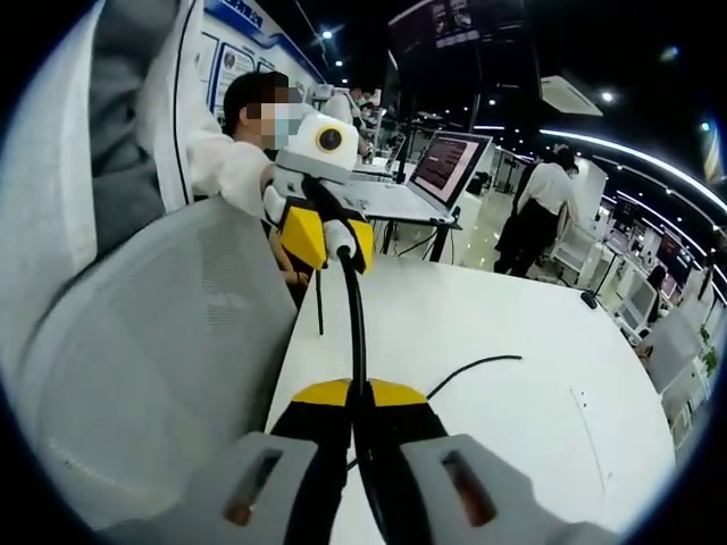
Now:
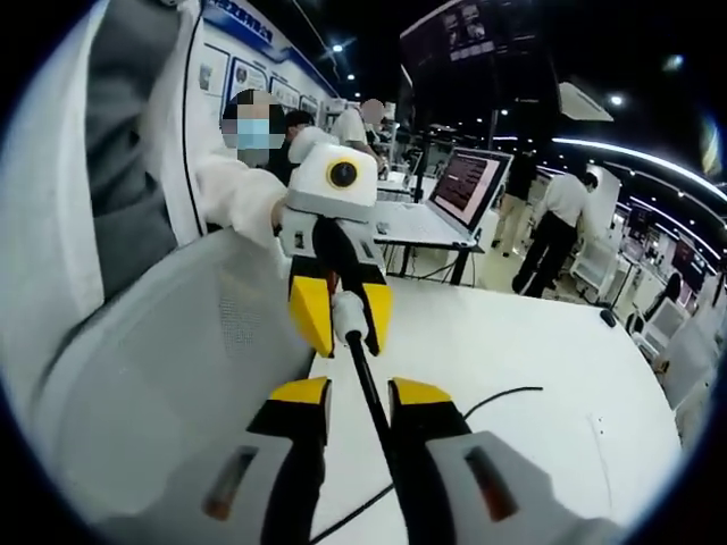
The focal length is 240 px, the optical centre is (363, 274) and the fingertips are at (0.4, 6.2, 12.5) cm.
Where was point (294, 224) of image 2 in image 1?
[285, 177]
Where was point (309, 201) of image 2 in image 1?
[298, 161]
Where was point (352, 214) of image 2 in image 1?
[336, 175]
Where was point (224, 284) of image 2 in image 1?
[209, 252]
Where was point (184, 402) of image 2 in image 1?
[170, 369]
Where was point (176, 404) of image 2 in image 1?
[162, 371]
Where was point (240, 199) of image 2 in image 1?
[228, 168]
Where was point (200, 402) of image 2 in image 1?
[186, 370]
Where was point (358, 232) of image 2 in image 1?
[340, 191]
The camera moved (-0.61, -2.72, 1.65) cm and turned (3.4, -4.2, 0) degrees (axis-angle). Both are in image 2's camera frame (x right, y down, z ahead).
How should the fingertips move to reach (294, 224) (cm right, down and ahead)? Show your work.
Match in image 1: (285, 177)
Lens distortion: too large to triangulate
Estimated depth ~ 18.2 cm
Right of the camera ~ -5.4 cm
Down from the camera ~ -4.0 cm
From the fingertips = (right, down, depth) - fingertips = (-5.4, -4.0, 18.2) - (0.4, 6.2, 12.5) = (-5.8, -10.2, 5.7) cm
Would the fingertips close on that exact spot? no
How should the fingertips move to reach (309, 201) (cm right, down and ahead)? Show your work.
Match in image 1: (298, 161)
Lens distortion: too large to triangulate
Estimated depth ~ 18.5 cm
Right of the camera ~ -4.3 cm
Down from the camera ~ -5.9 cm
From the fingertips = (right, down, depth) - fingertips = (-4.3, -5.9, 18.5) - (0.4, 6.2, 12.5) = (-4.7, -12.1, 6.0) cm
Would the fingertips close on that exact spot? no
